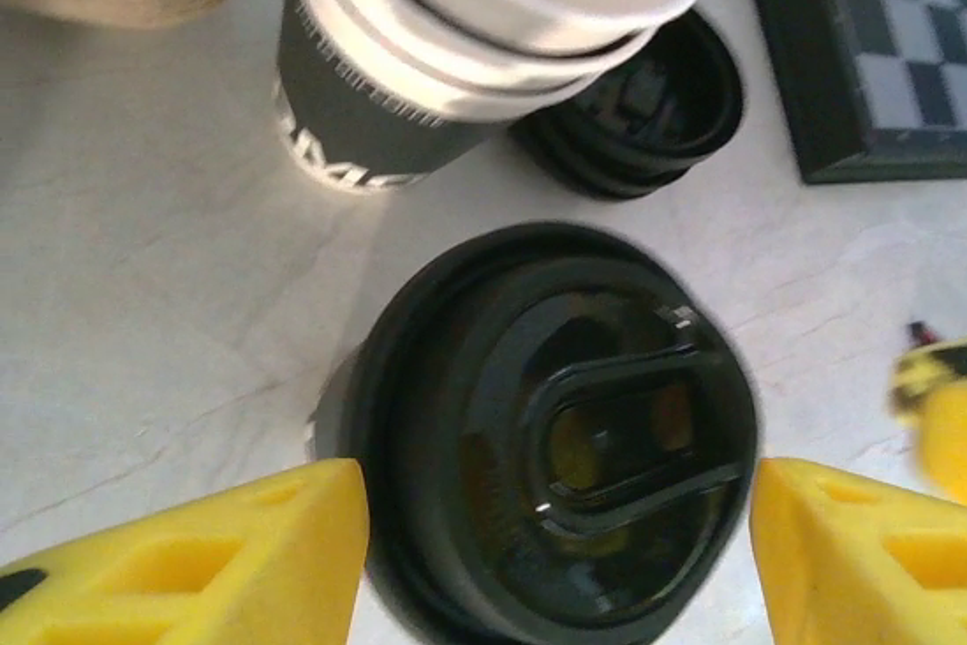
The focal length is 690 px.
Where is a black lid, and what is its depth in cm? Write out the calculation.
Location: (566, 457)
Edges: (383, 438), (754, 438)
Span in pixels = 754 - 383 = 371 px
Real span ≈ 7.4 cm
Distance = focal length · real span / span in pixels = 690 · 7.4 / 371 = 13.8 cm
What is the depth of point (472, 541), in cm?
11.4
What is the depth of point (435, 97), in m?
0.159
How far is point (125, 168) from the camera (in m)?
0.214
